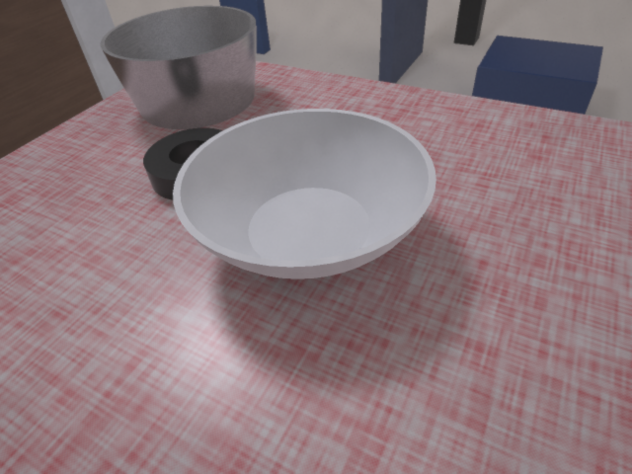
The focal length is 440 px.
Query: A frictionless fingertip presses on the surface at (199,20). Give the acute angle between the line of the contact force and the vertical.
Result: 81 degrees
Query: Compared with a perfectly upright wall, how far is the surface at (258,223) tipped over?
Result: 90 degrees
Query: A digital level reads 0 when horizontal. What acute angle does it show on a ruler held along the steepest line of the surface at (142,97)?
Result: 79 degrees
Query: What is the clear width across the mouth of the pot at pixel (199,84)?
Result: 12.7 cm
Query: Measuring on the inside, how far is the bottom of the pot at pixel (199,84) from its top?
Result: 5.8 cm
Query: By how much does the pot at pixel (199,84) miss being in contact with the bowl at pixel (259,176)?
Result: 9.0 cm
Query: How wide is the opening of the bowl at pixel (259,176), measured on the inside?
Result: 13.7 cm
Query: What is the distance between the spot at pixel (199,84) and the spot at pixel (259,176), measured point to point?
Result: 11.7 cm
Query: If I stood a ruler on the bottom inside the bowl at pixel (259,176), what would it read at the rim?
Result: 4.1 cm
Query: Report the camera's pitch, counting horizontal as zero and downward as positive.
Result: 44 degrees
